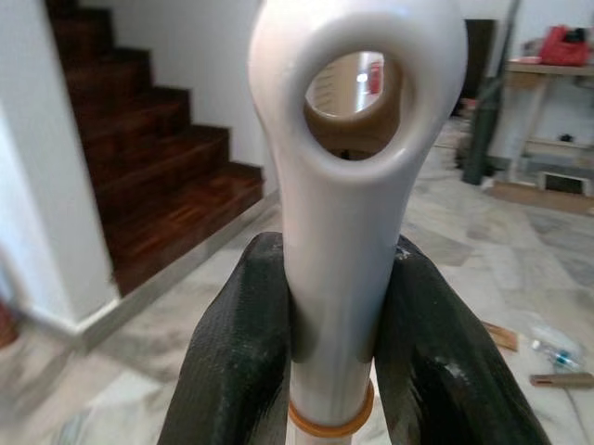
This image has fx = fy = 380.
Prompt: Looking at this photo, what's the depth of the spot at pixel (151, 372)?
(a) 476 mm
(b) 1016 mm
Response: b

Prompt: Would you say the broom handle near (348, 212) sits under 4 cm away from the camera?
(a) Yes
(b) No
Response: b

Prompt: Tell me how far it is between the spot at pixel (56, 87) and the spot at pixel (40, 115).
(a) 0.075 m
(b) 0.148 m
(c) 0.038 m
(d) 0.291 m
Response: a

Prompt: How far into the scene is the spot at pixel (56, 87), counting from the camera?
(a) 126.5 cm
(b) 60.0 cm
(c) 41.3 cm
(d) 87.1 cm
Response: d

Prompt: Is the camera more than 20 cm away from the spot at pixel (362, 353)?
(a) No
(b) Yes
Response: a

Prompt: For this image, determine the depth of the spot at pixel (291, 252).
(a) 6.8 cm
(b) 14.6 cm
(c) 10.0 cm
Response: a

